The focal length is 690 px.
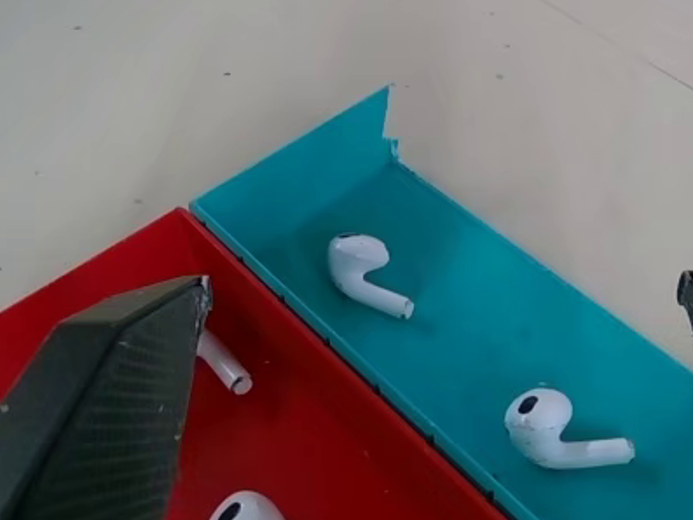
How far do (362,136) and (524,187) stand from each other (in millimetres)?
67

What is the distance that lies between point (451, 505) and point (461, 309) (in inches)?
2.71

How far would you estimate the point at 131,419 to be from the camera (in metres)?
0.077

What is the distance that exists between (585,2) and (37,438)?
0.340 metres

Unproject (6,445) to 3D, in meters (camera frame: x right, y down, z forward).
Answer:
(-0.030, 0.016, 0.064)

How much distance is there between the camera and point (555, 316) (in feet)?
0.664

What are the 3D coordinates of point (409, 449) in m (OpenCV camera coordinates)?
(0.014, 0.041, 0.150)

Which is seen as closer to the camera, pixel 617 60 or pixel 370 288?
pixel 370 288

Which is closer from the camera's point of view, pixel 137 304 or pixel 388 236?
pixel 137 304

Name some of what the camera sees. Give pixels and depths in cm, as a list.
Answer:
- earbuds [547, 426]: 15.9 cm

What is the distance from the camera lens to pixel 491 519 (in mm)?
135

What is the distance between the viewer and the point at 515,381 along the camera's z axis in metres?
0.189

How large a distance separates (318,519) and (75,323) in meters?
0.108

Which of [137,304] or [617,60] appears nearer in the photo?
[137,304]

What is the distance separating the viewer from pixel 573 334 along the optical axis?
19.9 centimetres

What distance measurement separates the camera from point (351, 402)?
162 mm

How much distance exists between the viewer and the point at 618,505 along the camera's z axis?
160 mm

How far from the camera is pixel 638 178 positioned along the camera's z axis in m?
0.255
